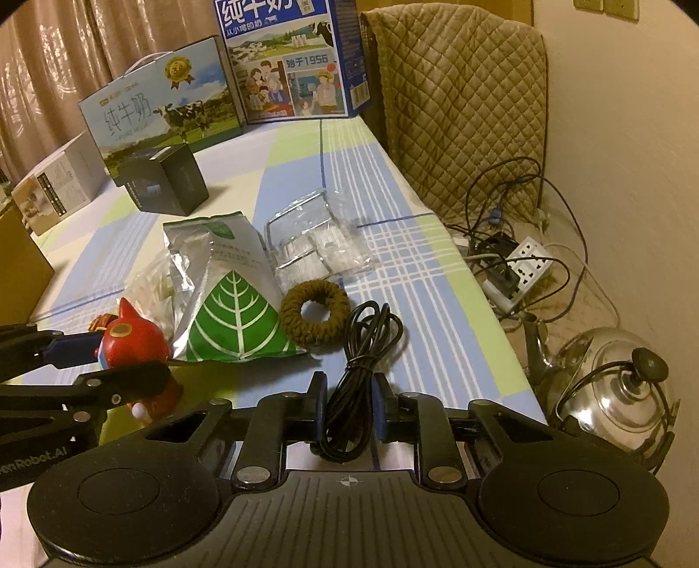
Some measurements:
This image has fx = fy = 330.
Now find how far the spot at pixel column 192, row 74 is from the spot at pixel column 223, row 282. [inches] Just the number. 17.6
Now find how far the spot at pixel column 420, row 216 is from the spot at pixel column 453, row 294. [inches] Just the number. 3.7
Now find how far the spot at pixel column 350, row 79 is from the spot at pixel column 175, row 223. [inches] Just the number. 14.0
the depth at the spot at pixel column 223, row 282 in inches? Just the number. 7.5
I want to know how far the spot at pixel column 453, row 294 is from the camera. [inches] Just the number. 8.2
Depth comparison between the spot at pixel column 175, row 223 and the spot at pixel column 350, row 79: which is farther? spot at pixel column 350, row 79
